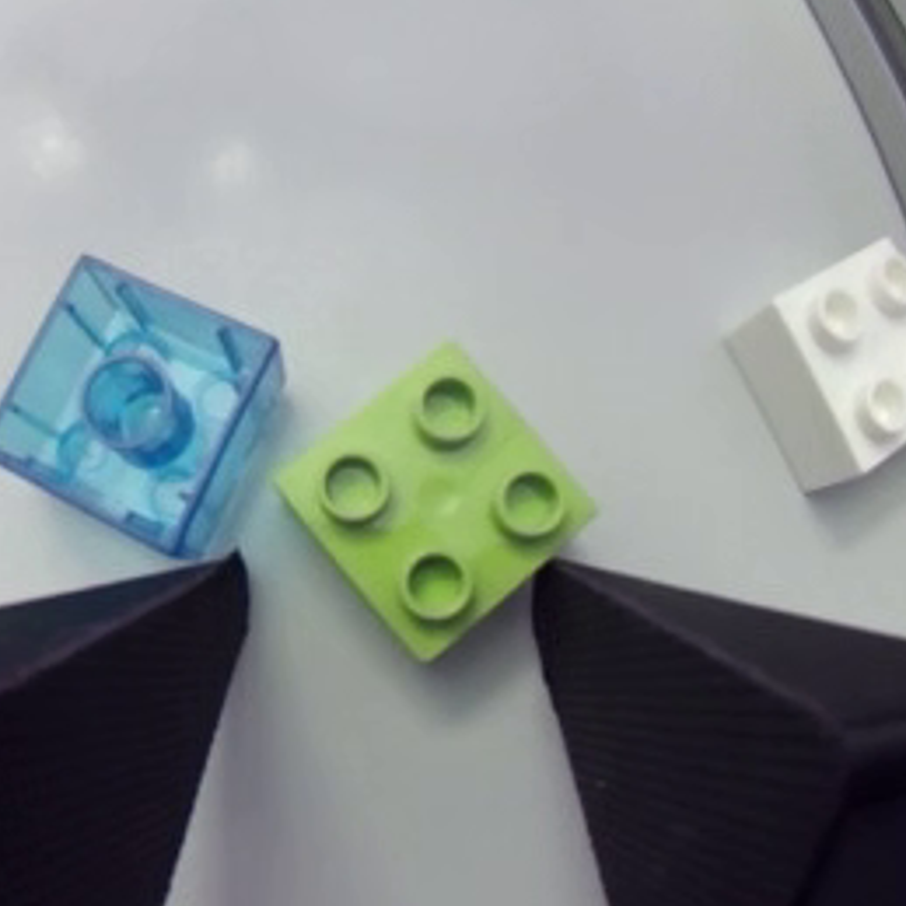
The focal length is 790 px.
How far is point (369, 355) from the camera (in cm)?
12.7
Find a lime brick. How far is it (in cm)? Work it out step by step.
Location: (439, 501)
Endpoints: (360, 409), (511, 593)
Span in pixels = sqrt((511 - 360)^2 + (593 - 409)^2) = 238 px
Real span ≈ 3.1 cm
Distance from the camera = focal length * real span / span in pixels = 790 * 3.1 / 238 = 10.3 cm
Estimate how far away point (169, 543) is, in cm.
9.6
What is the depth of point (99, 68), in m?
0.141
